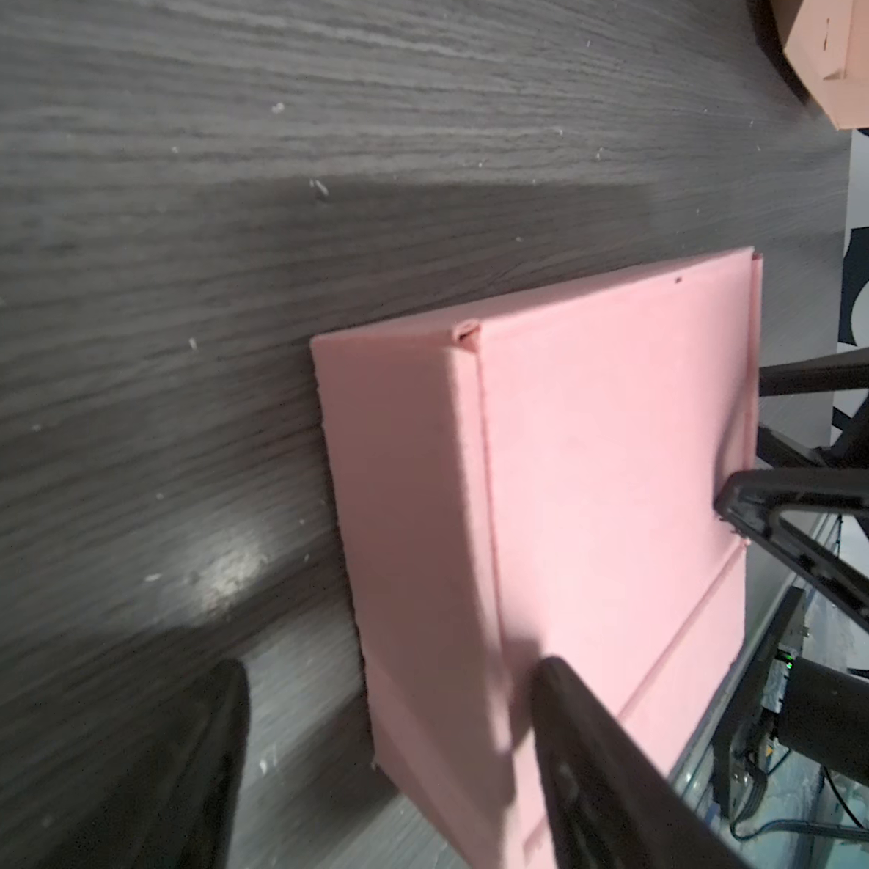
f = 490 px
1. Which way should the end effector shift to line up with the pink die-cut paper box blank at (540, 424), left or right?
Right
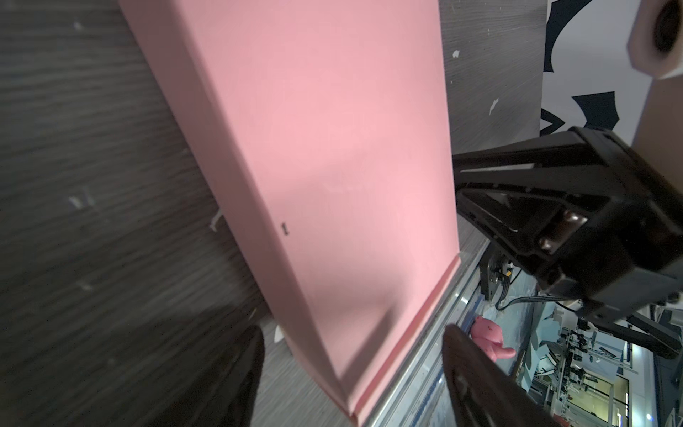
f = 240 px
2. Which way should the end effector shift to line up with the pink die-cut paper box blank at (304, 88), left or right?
Left
